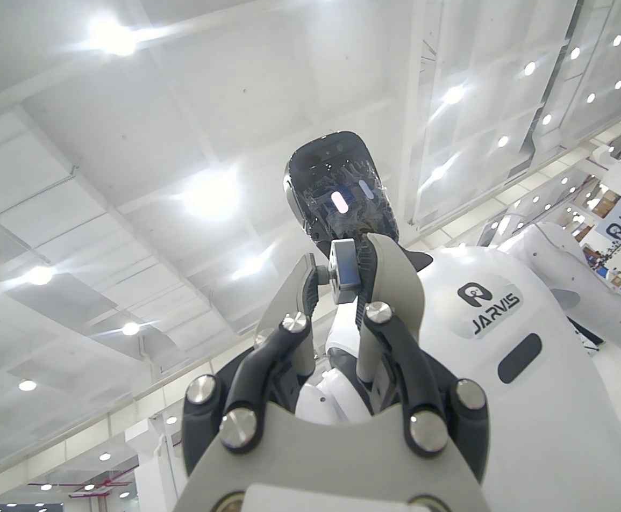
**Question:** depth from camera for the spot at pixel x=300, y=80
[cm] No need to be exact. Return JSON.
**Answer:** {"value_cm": 242}

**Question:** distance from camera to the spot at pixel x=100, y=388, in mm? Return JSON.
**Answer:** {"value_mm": 3758}

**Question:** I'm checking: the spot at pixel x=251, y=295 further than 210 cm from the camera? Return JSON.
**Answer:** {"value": true}

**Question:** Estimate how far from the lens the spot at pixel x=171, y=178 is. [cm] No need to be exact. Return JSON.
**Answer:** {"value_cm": 257}

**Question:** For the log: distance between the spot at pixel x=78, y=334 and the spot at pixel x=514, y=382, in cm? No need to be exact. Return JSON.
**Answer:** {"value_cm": 414}

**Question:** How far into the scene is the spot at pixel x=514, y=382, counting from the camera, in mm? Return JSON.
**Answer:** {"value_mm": 241}

